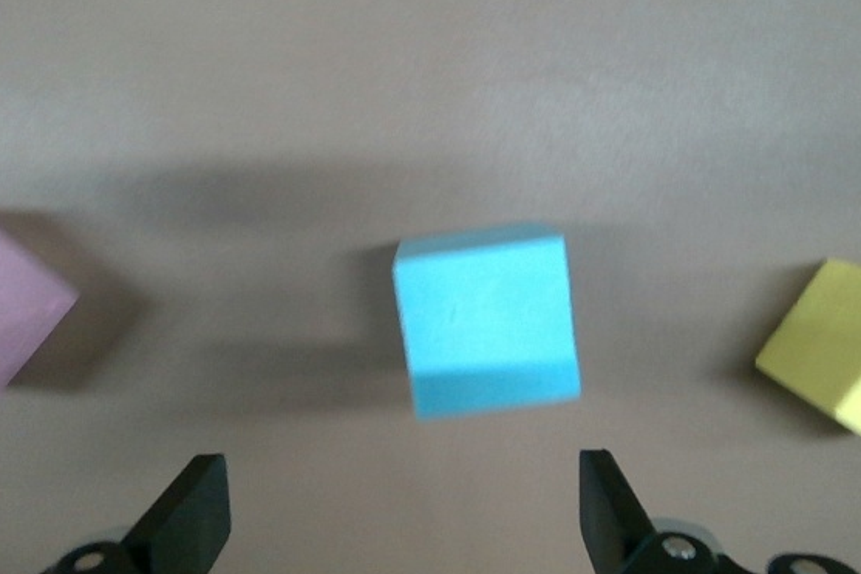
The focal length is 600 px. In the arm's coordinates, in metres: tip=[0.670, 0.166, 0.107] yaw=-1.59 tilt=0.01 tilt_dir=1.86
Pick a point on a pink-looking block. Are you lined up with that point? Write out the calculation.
Pink-looking block: pixel (5, 300)
Spot straight below the gripper: (414, 388)
Error right in the image ≈ -0.163 m
Error up in the image ≈ 0.030 m
Image right, in the arm's axes = (cos(yaw), sin(yaw)) = (cos(-1.59), sin(-1.59)) = (-0.019, -1.000)
Image up, in the arm's axes = (-sin(yaw), cos(yaw)) = (1.000, -0.019)
Move = error right × image right + error up × image up = -0.163 × (-0.019, -1.000) + 0.030 × (1.000, -0.019) = (0.033, 0.162) m
New position = tip + move = (0.670, 0.166) + (0.033, 0.162) = (0.703, 0.328) m
Length of the move = √(0.033² + 0.162²) = 0.165 m
Lined up (within 0.02 m)? 0.165 ≥ 0.02, so no
